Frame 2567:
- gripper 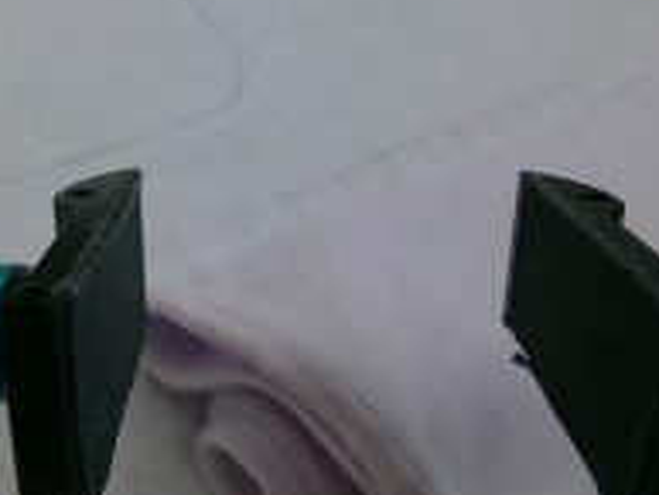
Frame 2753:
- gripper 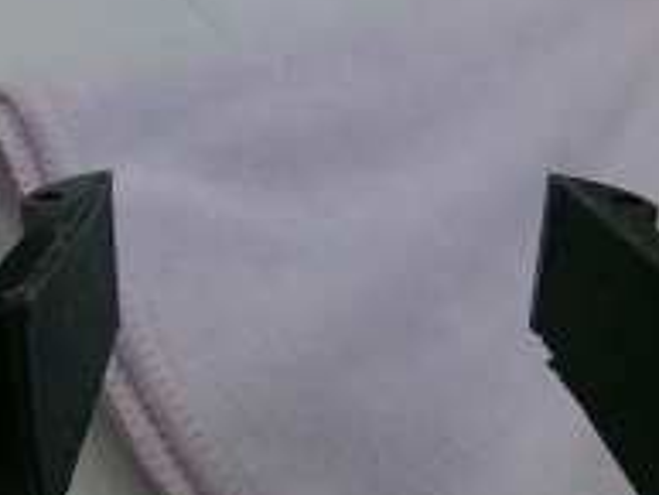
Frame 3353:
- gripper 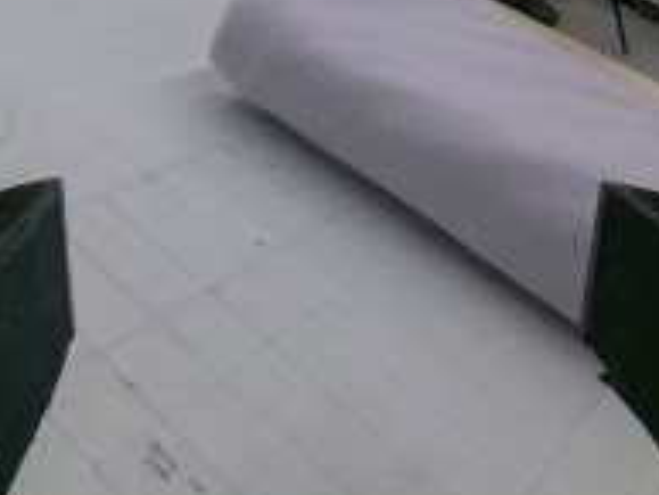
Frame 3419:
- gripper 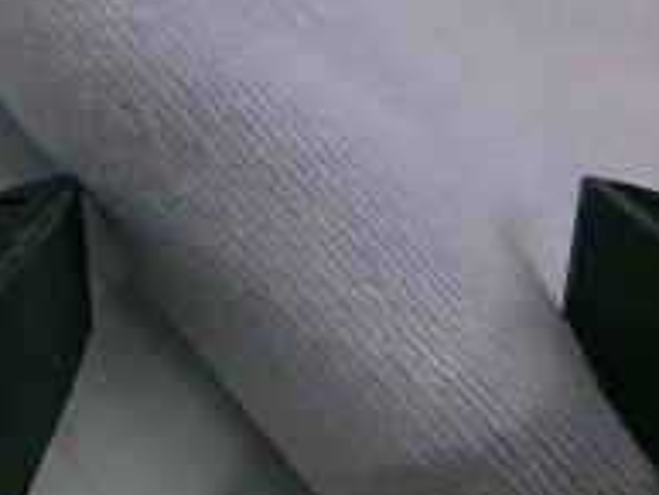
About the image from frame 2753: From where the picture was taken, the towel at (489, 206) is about 0.212 m away.
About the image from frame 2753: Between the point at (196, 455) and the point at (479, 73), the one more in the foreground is the point at (196, 455).
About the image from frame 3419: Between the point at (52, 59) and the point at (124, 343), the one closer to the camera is the point at (52, 59).
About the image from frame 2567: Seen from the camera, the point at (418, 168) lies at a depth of 0.234 m.
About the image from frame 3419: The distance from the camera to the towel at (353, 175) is 0.083 m.
